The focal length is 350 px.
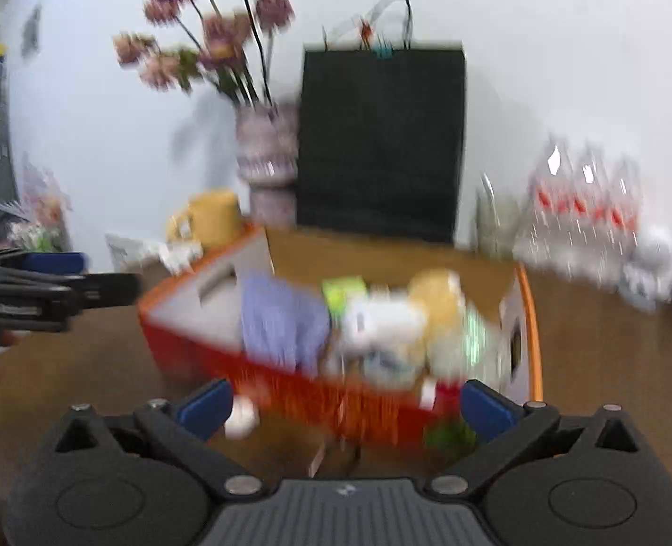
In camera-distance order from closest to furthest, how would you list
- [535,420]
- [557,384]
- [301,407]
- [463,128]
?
[535,420], [301,407], [557,384], [463,128]

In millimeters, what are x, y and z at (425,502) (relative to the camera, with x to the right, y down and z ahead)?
(15, 38, 48)

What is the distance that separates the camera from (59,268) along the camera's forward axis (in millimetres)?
207

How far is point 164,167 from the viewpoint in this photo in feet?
2.875

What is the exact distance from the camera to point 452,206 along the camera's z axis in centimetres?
47.2

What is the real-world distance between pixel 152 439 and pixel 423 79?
0.492 meters

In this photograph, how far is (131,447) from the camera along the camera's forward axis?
0.234 ft

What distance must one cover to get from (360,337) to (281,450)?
119 mm

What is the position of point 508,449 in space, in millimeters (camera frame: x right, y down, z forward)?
(37, 38, 62)

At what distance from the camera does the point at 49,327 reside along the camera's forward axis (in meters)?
0.127

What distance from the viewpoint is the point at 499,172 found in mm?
525

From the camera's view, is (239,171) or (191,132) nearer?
(239,171)

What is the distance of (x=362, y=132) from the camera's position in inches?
19.32

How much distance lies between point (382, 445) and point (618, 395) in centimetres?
26.3

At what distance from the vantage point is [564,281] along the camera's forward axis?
0.480 m

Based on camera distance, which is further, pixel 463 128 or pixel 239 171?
pixel 239 171

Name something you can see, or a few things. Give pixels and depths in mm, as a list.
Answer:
- small white ball [242,419]: 255 mm

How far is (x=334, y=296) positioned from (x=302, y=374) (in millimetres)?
183
